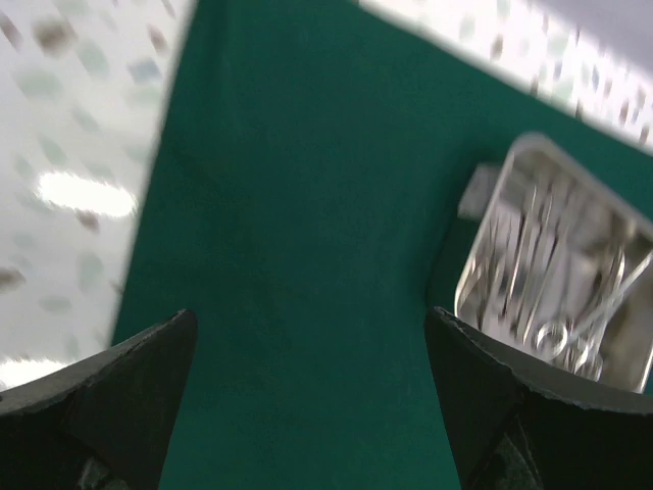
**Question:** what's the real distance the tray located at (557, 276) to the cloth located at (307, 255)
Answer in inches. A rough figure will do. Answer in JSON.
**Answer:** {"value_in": 10}

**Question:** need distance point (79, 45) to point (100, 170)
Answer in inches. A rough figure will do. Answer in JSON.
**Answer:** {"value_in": 3}

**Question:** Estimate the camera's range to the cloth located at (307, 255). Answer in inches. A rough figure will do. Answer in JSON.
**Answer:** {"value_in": 11}

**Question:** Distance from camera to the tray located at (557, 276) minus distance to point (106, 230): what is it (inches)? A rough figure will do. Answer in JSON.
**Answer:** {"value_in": 6}

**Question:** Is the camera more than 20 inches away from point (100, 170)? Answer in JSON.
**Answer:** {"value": false}

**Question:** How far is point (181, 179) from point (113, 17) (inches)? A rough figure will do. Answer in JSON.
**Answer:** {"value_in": 4}

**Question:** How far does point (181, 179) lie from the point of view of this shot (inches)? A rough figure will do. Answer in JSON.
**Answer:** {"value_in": 10}

